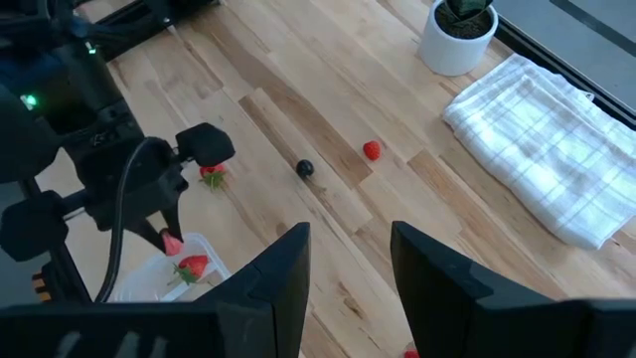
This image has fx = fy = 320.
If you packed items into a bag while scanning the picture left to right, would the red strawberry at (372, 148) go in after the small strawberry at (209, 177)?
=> yes
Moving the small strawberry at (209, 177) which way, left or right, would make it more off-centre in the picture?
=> left
